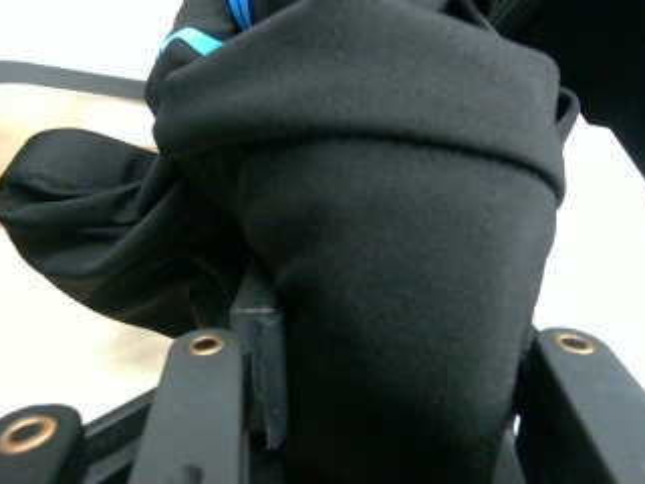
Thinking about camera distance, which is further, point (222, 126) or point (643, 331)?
point (643, 331)

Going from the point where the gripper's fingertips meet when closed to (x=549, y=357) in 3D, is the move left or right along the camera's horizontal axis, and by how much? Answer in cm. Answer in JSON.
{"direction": "right", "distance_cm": 2.4}

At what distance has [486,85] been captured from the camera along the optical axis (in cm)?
6.8

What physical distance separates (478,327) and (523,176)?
0.081ft

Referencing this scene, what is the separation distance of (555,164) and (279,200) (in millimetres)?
46

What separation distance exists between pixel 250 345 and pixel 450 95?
0.052 m

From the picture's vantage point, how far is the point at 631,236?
53.6cm

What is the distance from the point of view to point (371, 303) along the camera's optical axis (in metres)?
0.067

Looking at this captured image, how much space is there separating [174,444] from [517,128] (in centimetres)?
6.6

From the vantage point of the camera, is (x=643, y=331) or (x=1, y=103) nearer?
(x=1, y=103)

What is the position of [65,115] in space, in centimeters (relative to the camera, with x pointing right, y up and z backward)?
(-10.6, 5.2, -17.9)

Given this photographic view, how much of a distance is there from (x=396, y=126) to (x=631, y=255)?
57.2cm

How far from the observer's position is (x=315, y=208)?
0.070m

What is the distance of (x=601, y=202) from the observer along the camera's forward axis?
548mm

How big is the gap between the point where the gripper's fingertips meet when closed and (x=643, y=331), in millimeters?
466

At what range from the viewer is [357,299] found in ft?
0.221

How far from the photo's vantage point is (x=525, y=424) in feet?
0.230

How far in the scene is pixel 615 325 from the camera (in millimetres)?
425

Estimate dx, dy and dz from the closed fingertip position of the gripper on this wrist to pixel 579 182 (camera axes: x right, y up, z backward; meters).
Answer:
(0.314, 0.082, -0.435)

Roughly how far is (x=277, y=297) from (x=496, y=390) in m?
0.038

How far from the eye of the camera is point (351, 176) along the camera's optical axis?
0.068 metres

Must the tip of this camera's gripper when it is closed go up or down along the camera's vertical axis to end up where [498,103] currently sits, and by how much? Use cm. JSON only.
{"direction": "up", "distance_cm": 2.8}

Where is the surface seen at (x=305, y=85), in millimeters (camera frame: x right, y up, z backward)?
(-3, 25, -70)

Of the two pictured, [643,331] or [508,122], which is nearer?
[508,122]

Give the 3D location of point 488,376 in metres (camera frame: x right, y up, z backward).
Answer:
(0.024, -0.020, -0.064)

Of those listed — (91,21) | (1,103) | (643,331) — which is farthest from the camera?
(643,331)

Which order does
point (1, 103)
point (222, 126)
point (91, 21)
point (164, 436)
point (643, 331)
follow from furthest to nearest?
1. point (643, 331)
2. point (91, 21)
3. point (1, 103)
4. point (222, 126)
5. point (164, 436)
